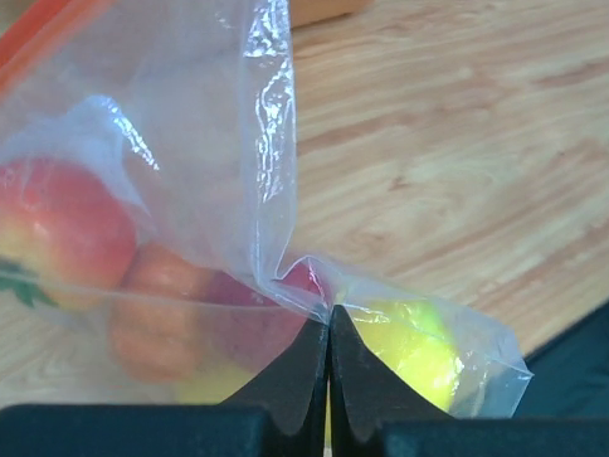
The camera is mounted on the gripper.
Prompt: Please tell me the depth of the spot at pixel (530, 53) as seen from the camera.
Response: 59.0 cm

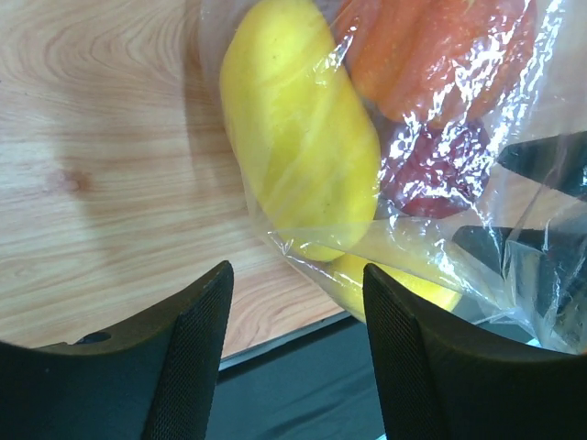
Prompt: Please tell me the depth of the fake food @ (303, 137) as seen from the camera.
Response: 14.7 cm

